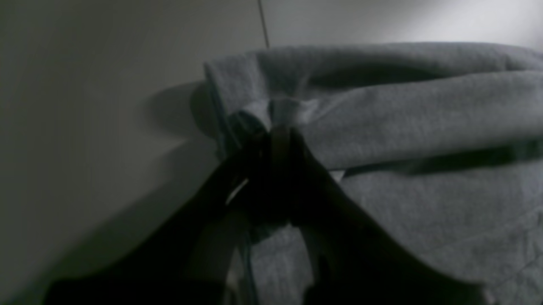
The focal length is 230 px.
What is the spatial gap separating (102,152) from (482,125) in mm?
212

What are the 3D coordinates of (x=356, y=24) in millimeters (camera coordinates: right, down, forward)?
(47, -78, 136)

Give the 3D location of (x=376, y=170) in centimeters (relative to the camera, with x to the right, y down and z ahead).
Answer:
(6.0, 0.9, 13.6)

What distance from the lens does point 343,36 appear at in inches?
5.23

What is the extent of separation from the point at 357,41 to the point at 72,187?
0.159m

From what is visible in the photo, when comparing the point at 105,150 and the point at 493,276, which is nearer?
the point at 105,150

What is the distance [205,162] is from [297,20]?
9.2cm

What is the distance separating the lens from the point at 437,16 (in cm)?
15.6

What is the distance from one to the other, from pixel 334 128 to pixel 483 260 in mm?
135

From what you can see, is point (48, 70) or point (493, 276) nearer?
point (48, 70)

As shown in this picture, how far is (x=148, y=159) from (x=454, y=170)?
0.594ft

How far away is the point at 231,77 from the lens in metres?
0.108

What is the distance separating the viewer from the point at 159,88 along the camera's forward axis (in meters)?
0.106

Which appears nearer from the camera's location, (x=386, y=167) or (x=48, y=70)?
(x=48, y=70)

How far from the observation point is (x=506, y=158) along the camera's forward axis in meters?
0.161

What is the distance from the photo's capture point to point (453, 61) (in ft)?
0.479

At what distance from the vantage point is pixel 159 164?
0.339 feet

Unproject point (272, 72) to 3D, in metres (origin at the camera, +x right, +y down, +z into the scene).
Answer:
(-0.002, -0.041, 0.114)

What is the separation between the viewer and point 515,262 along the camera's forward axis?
15.3cm

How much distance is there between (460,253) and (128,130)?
7.85 inches

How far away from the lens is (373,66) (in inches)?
5.18
